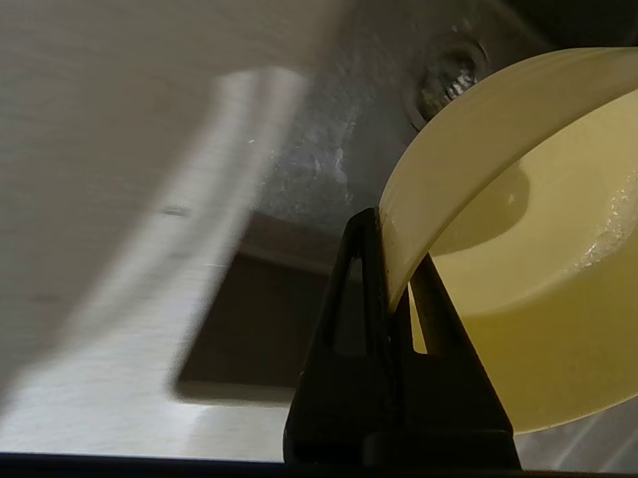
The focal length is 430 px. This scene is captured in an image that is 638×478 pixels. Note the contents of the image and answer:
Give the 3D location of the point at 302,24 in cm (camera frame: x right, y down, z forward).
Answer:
(-1.6, -21.5, 43.5)

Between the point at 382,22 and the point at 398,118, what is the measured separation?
0.352 ft

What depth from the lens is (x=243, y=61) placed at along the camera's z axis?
1.408 feet

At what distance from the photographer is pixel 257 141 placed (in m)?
0.47

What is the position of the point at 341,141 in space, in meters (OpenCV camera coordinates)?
(0.027, -0.114, 0.504)

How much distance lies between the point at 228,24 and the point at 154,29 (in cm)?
6.7

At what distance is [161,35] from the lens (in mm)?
391

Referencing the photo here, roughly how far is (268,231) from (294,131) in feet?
0.39

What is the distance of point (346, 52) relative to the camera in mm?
463

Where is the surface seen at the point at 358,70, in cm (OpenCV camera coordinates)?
(4.4, -18.6, 47.6)

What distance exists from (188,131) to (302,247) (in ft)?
0.64

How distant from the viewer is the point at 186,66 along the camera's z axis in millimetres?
409

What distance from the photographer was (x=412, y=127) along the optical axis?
529 millimetres

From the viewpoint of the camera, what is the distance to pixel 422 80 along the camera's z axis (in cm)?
50.7

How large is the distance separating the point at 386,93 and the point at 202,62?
0.21 m

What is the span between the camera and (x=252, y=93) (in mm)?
446

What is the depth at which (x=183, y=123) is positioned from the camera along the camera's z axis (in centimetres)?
42.5

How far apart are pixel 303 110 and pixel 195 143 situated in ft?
0.40
